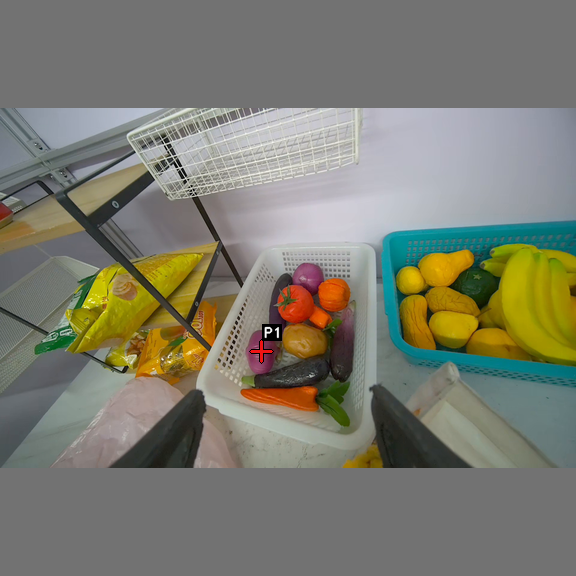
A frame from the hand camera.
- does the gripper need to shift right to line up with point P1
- no
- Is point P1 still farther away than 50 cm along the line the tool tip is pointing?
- no
